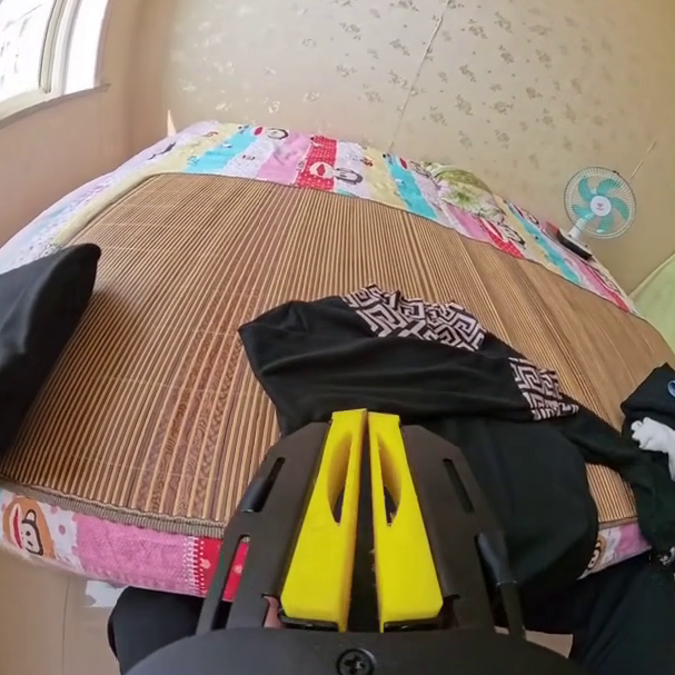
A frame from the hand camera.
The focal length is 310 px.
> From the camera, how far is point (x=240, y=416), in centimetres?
Its depth is about 30.3 cm.
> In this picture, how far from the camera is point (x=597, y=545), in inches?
It's about 10.7 in away.
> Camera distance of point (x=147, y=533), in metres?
I'd say 0.204 m.
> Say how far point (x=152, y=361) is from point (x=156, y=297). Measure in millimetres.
Around 124 mm.
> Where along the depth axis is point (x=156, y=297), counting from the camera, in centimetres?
The camera is 41.2 cm from point (x=156, y=297).
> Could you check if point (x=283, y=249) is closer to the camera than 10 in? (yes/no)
no
